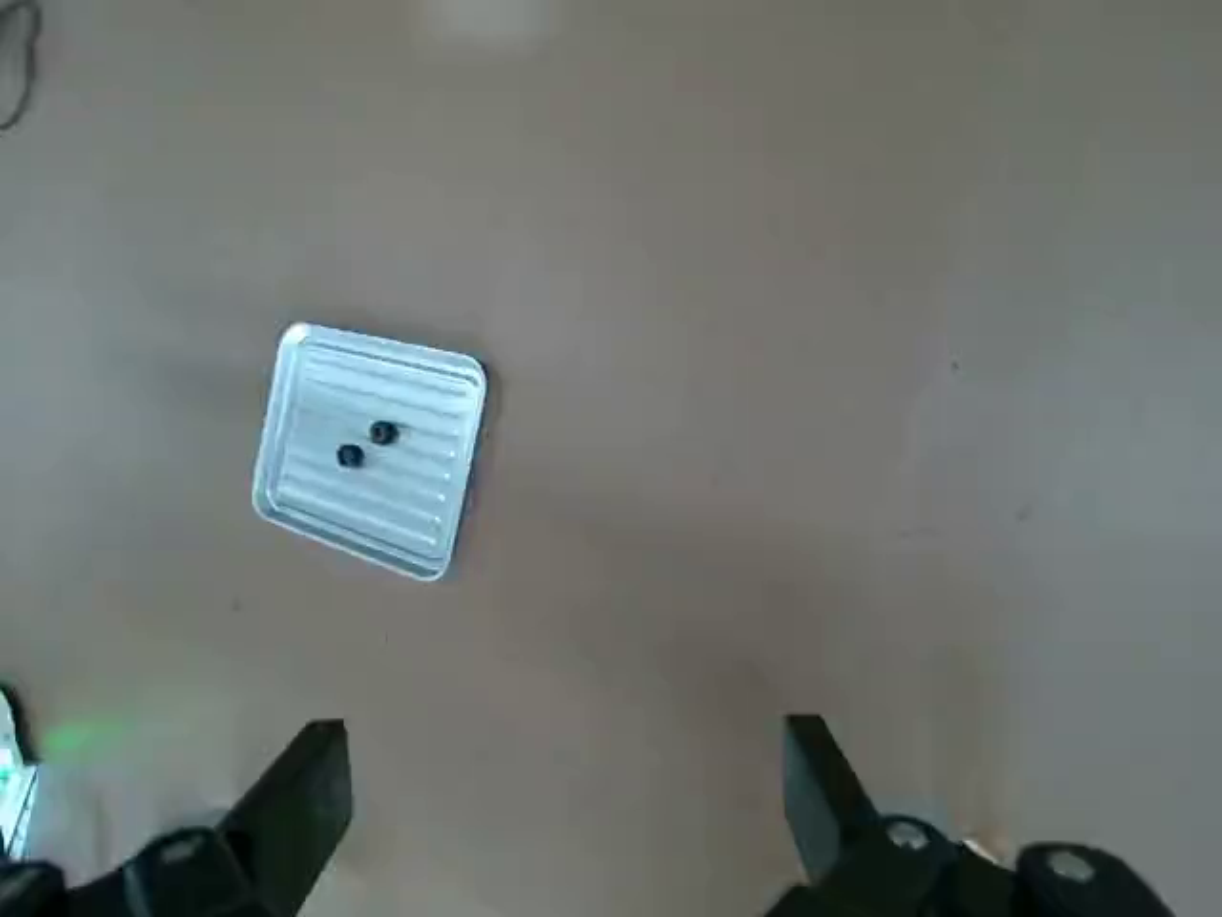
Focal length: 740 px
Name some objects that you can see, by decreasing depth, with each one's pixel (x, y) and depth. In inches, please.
1. small black round object: [348, 455], 27.0 in
2. clear plastic tray: [367, 444], 27.0 in
3. small black round object: [384, 432], 26.2 in

